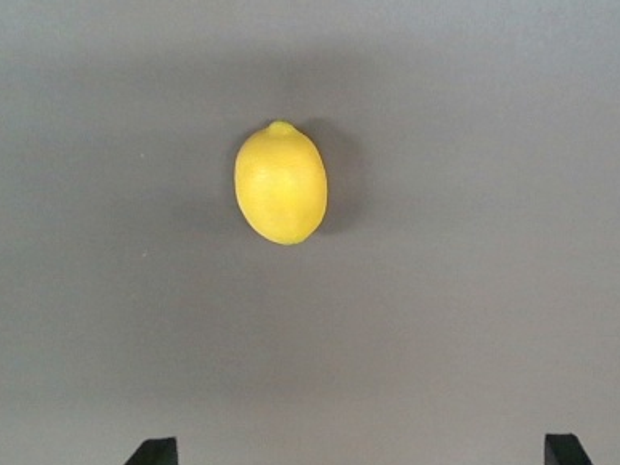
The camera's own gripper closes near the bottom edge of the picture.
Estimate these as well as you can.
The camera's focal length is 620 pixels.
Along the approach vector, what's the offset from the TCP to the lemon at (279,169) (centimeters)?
27.2
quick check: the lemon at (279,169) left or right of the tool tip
left
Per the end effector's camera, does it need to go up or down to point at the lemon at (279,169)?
up
